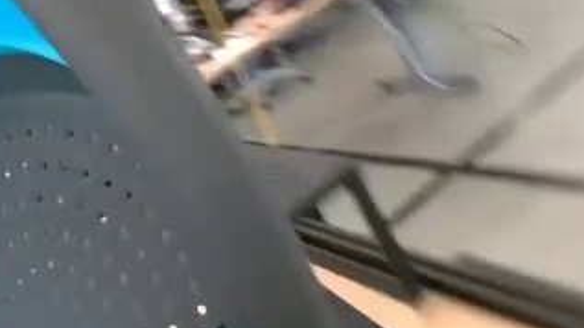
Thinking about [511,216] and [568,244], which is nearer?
[568,244]

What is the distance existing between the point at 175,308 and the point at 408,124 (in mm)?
2946

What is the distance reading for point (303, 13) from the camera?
2610 millimetres

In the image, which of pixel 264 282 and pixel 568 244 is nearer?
pixel 264 282

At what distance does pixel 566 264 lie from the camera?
171.0 cm

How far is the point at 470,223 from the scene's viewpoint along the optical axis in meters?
2.08

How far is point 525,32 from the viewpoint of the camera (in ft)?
10.86

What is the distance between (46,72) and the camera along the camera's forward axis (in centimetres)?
13.9

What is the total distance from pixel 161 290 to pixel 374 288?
40.7cm

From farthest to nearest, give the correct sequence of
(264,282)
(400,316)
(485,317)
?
(400,316), (485,317), (264,282)

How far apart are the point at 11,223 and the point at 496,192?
85.48 inches

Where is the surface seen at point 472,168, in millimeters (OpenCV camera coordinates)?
(687, 22, 2393)

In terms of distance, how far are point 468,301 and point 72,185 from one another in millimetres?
376

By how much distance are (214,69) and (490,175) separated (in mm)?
1127

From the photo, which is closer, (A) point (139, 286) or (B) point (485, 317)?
(A) point (139, 286)

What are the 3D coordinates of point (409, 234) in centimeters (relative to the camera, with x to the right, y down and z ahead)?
(41.4, 25.7, 218.3)

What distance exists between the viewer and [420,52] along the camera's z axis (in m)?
3.25

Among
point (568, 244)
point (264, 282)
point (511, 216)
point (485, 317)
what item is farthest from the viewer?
point (511, 216)

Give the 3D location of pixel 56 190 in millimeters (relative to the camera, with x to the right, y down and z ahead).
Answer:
(-59, 7, 144)

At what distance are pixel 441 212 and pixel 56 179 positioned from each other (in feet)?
7.12

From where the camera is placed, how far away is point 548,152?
2.25 m

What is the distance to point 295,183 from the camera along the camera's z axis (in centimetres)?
44.3

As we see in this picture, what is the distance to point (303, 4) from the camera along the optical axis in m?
2.63
